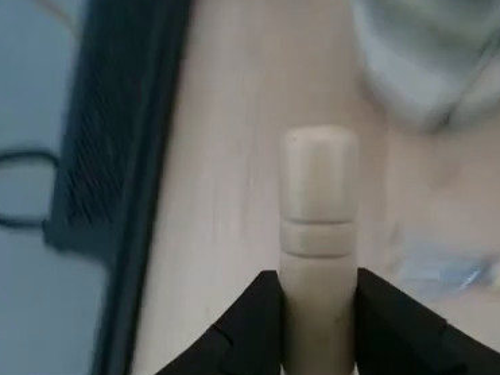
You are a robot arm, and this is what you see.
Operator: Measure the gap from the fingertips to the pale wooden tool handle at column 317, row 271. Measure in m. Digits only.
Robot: 0.022
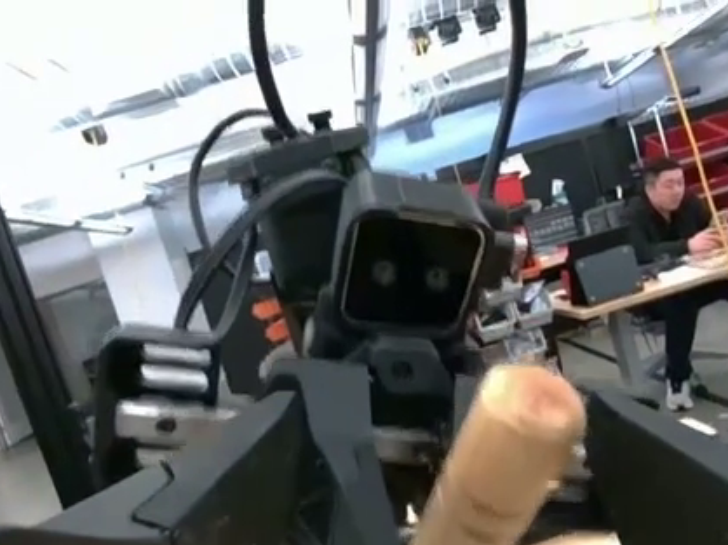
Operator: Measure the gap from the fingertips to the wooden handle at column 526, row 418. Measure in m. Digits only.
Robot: 0.033
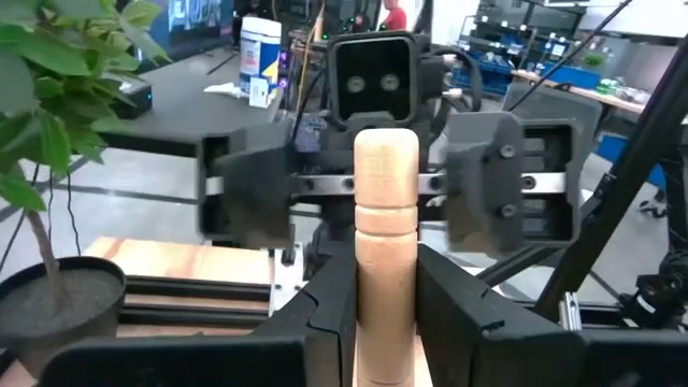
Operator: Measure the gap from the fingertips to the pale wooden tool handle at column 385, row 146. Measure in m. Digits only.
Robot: 0.040
